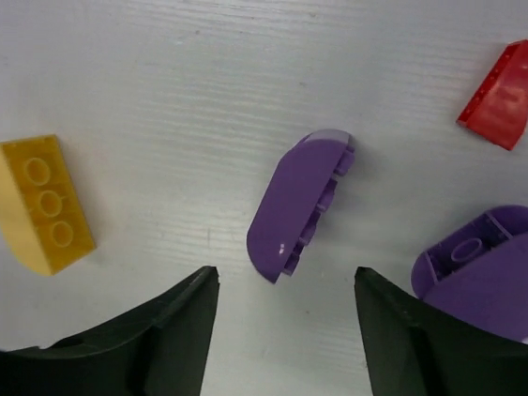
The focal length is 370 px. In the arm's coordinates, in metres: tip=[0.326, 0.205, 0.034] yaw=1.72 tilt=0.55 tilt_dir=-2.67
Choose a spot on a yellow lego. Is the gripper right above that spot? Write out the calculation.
Yellow lego: pixel (37, 208)
Where the gripper would land: (285, 274)
Offset right in the image ≈ -0.118 m
Offset up in the image ≈ 0.022 m
Image right, in the arm's axes = (cos(yaw), sin(yaw)) = (cos(1.72), sin(1.72)) = (-0.149, 0.989)
Image up, in the arm's axes = (-sin(yaw), cos(yaw)) = (-0.989, -0.149)
Move = offset right · image right + offset up · image up = -0.118 · (-0.149, 0.989) + 0.022 · (-0.989, -0.149) = (-0.004, -0.120) m
New position = tip + move = (0.326, 0.205) + (-0.004, -0.120) = (0.322, 0.085) m
Distance to move = √((-0.004)² + (-0.120)²) = 0.120 m
Lined up (within 0.02 m)? 0.120 ≥ 0.02, so no
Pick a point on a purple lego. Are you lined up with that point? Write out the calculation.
Purple lego: pixel (299, 192)
Where the gripper would land: (285, 274)
Offset right in the image ≈ 0.006 m
Offset up in the image ≈ 0.034 m
Image right, in the arm's axes = (cos(yaw), sin(yaw)) = (cos(1.72), sin(1.72)) = (-0.149, 0.989)
Image up, in the arm's axes = (-sin(yaw), cos(yaw)) = (-0.989, -0.149)
Move = offset right · image right + offset up · image up = 0.006 · (-0.149, 0.989) + 0.034 · (-0.989, -0.149) = (-0.035, 0.001) m
New position = tip + move = (0.326, 0.205) + (-0.035, 0.001) = (0.291, 0.206) m
Distance to move = √((-0.035)² + 0.001²) = 0.035 m
Lined up (within 0.02 m)? 0.035 ≥ 0.02, so no
